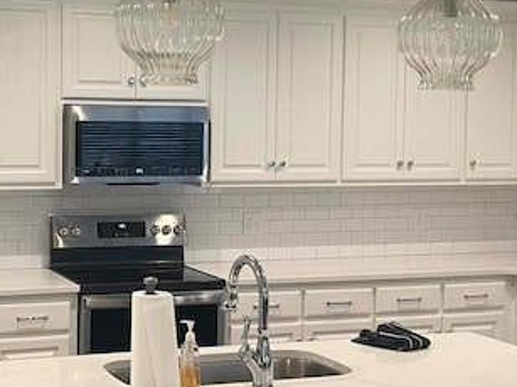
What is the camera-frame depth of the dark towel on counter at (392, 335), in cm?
362.7
